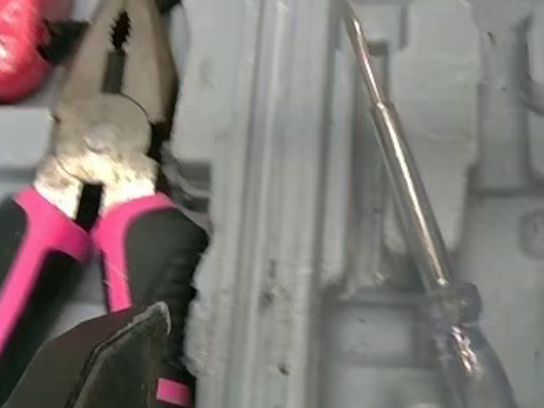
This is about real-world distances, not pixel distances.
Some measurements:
The distance separating the spot at (x=268, y=137) and the spot at (x=175, y=257) is roughly 3.1 cm.
The distance from the camera to the spot at (x=175, y=257) is 13.1 cm.
The spot at (x=268, y=137) sits 13.7 cm from the camera.
The distance between the lens and the spot at (x=177, y=342) is 12.5 cm.
